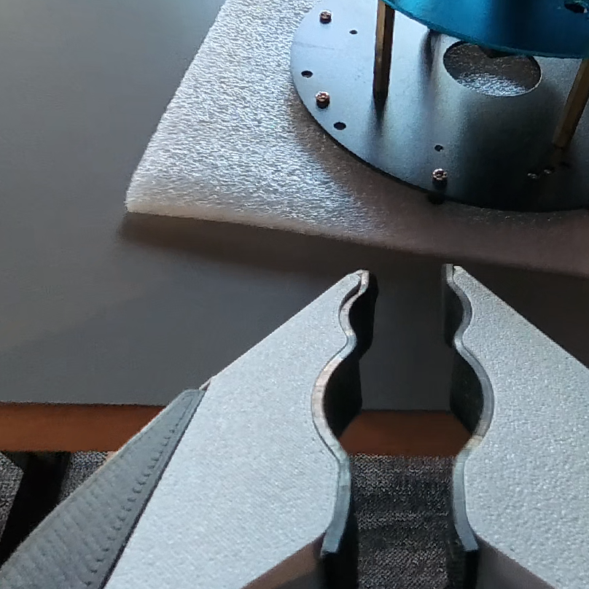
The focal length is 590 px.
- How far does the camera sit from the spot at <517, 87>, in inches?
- 9.1 in.
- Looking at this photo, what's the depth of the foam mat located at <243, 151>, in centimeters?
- Its depth is about 21.3 cm.
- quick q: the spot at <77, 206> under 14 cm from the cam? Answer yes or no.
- no
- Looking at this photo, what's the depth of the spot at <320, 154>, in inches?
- The camera is 8.4 in from the spot at <320, 154>.
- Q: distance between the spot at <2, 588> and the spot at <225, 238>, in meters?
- Best guess: 0.135 m.
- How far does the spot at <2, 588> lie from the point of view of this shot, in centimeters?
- The spot at <2, 588> sits about 7.3 cm away.
